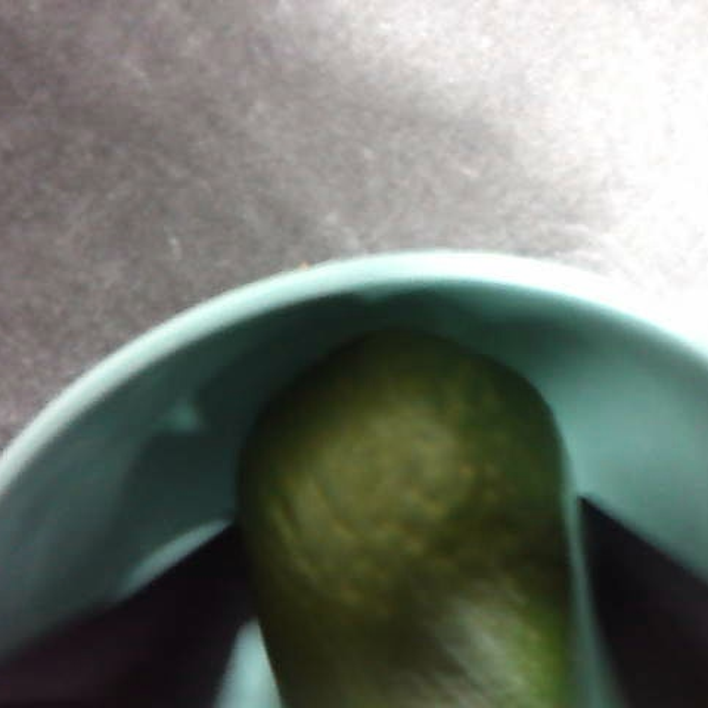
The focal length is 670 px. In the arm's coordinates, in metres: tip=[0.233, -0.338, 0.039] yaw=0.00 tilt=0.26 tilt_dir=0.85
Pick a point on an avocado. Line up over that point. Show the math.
Avocado: pixel (409, 516)
Going straight down, the gripper lands at: (428, 515)
Gap right in the picture ~ -0.008 m
Gap up in the picture ~ 0.015 m
Picture right, in the arm's axes = (cos(yaw), sin(yaw)) = (cos(0.00), sin(0.00)) = (1.000, 0.000)
Picture up, in the arm's axes = (-sin(yaw), cos(yaw)) = (0.000, 1.000)
Move = gap right * picture right + gap up * picture up = -0.008 * (1.000, 0.000) + 0.015 * (0.000, 1.000) = (-0.008, 0.015) m
Target = tip + move = (0.233, -0.338) + (-0.008, 0.015) = (0.225, -0.323) m
Distance to move = sqrt((-0.008)**2 + 0.015**2) = 0.017 m
Lined up to begin with (within 0.02 m)? 0.017 < 0.02, so yes
